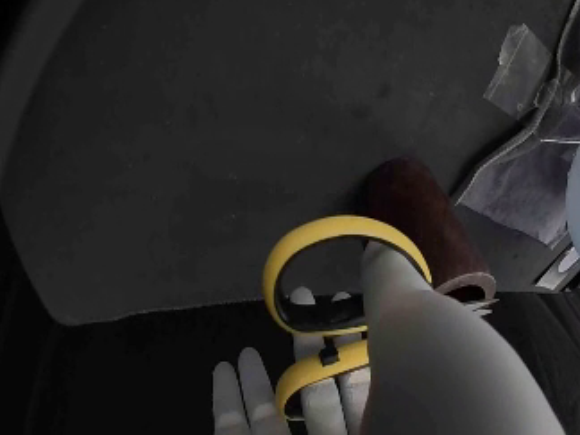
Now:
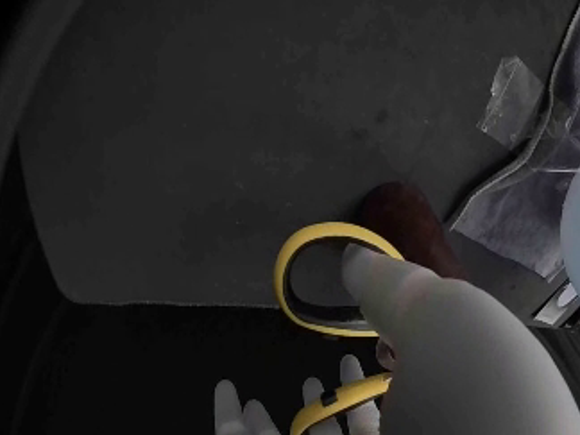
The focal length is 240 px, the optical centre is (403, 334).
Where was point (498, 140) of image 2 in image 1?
[505, 110]
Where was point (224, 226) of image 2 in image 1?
[220, 221]
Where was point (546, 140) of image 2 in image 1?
[554, 110]
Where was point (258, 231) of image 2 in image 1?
[257, 222]
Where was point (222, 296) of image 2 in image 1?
[223, 293]
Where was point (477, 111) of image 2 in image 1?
[483, 81]
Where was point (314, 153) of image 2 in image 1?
[313, 134]
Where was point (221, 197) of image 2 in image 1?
[214, 192]
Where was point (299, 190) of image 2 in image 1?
[299, 175]
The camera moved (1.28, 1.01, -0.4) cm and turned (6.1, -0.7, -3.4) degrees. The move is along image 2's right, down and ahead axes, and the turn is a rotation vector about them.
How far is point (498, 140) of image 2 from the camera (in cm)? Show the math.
Same point in image 1: (505, 110)
Lens distortion: too large to triangulate
Depth ≈ 19.3 cm
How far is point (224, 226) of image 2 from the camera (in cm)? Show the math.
Same point in image 1: (220, 221)
Lens distortion: too large to triangulate
Depth ≈ 17.0 cm
